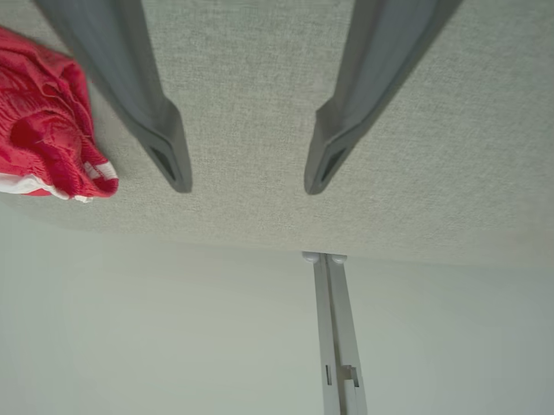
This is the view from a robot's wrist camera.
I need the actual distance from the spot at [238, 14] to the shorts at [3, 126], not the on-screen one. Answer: around 16.4 centimetres
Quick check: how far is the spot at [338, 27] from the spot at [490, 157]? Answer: around 17.7 centimetres
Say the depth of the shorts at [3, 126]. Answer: around 16.6 centimetres
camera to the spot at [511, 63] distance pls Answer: around 18.7 centimetres
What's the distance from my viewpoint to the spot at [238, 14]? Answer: around 16.5 centimetres
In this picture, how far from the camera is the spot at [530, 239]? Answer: around 36.2 centimetres
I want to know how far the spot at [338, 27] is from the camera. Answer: around 17.1 centimetres
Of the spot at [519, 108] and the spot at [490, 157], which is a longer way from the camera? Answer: the spot at [490, 157]
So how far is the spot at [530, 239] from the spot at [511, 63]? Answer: around 27.4 centimetres
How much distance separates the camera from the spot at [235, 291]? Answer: around 64.7 centimetres
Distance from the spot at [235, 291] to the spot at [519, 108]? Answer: around 57.8 centimetres
